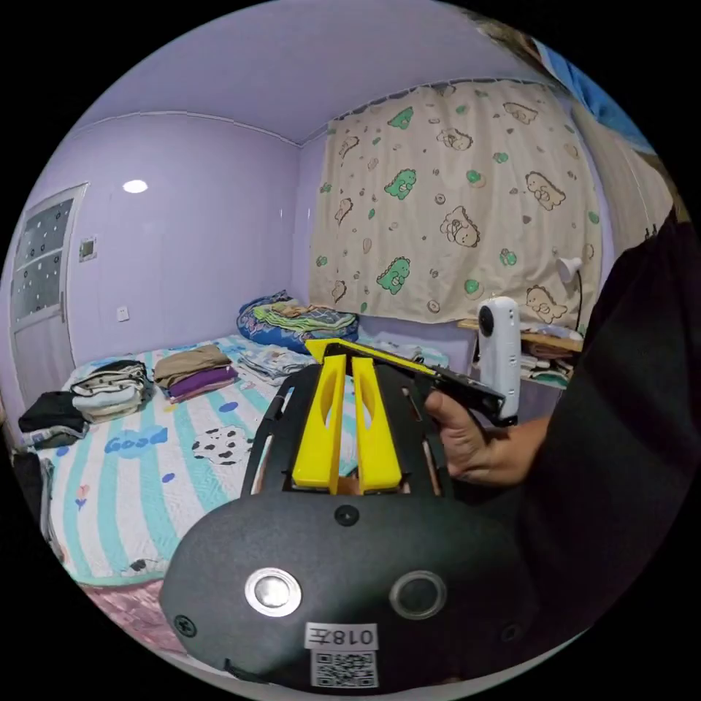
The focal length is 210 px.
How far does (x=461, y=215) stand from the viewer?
39.04 inches

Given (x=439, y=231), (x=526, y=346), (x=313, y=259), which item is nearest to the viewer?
(x=526, y=346)

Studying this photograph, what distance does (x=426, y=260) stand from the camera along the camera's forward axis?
1.214 meters

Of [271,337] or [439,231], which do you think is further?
[271,337]

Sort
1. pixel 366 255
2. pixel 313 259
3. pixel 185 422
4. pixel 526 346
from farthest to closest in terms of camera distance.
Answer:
pixel 313 259 → pixel 366 255 → pixel 526 346 → pixel 185 422

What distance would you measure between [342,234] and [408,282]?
29.61 inches

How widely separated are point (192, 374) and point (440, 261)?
1513mm

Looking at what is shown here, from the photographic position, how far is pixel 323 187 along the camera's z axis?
1.557 meters

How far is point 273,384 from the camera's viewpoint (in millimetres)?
937

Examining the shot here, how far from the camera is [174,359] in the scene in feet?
2.537

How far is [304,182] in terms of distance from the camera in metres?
1.782

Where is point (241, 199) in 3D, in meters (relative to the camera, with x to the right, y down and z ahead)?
(-1.120, -1.576, 1.527)

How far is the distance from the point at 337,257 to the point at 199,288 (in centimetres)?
131.4

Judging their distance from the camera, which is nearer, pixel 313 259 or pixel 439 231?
pixel 439 231

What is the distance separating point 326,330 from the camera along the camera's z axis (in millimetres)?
1486

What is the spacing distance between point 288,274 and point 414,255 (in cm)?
153.3

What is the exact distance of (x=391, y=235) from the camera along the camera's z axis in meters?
1.307

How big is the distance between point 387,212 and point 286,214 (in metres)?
1.341

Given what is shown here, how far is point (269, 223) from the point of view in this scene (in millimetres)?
1853

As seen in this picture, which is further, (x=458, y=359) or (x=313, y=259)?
(x=313, y=259)

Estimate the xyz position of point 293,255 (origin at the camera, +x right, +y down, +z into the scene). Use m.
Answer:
(-0.684, -1.164, 2.145)

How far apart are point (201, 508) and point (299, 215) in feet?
8.355

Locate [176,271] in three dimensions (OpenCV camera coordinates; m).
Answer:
(-1.556, -0.751, 1.319)
